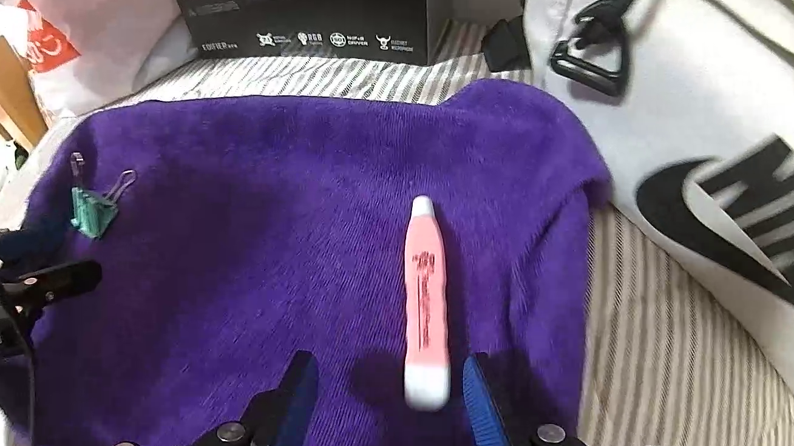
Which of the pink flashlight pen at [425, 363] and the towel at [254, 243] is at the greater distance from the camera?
the towel

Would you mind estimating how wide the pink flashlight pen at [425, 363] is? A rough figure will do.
14 mm

